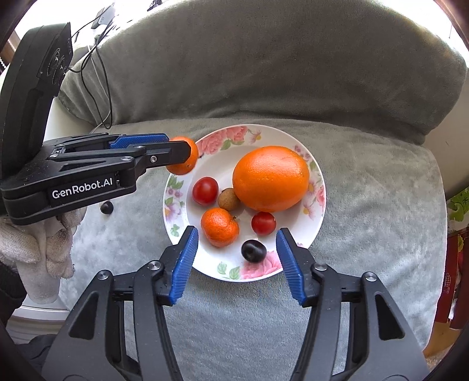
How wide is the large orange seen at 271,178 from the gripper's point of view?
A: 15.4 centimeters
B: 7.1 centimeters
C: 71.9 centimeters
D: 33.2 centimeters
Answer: B
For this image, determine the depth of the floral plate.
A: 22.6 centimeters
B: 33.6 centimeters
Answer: A
